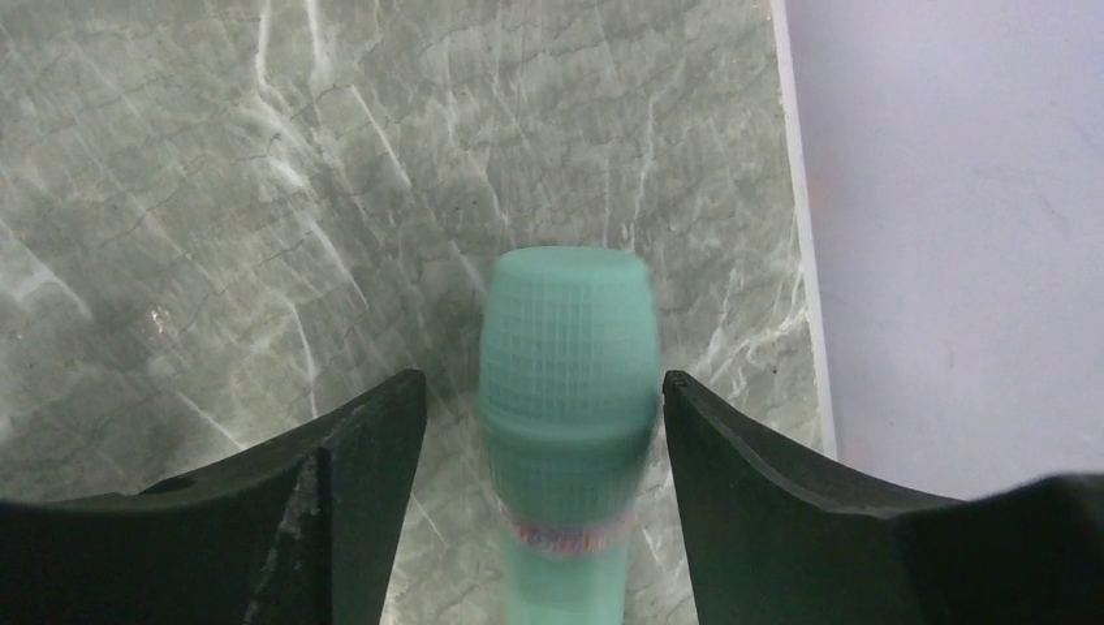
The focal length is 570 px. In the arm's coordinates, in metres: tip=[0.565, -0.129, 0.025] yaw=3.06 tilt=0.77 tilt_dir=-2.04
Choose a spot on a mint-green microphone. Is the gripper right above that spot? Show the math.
Mint-green microphone: pixel (569, 350)
Going straight down, the gripper lands at: (540, 381)
Offset right in the image ~ 0.000 m
Offset up in the image ~ 0.014 m
Image right, in the arm's axes = (cos(yaw), sin(yaw)) = (cos(3.06), sin(3.06)) = (-0.997, 0.082)
Image up, in the arm's axes = (-sin(yaw), cos(yaw)) = (-0.082, -0.997)
Move = offset right * image right + offset up * image up = 0.000 * (-0.997, 0.082) + 0.014 * (-0.082, -0.997) = (-0.001, -0.014) m
New position = tip + move = (0.565, -0.129) + (-0.001, -0.014) = (0.564, -0.143) m
Length of the move = sqrt((-0.001)**2 + (-0.014)**2) = 0.014 m
Lined up (within 0.02 m)? 0.014 < 0.02, so yes
